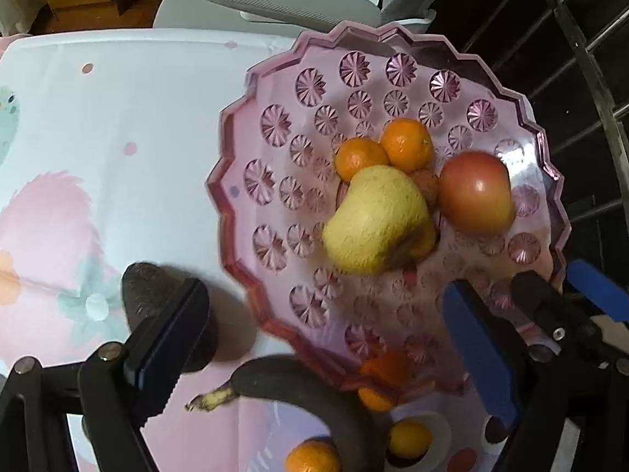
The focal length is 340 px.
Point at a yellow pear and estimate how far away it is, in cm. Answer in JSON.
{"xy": [377, 220], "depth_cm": 19.0}
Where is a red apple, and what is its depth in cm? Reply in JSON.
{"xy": [476, 191], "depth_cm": 22.1}
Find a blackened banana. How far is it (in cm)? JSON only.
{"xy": [324, 408], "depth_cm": 19.1}
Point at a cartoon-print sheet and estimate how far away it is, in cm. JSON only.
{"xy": [105, 130], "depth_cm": 24.4}
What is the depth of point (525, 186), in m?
0.257
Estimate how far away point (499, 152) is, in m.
0.272
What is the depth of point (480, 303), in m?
0.094
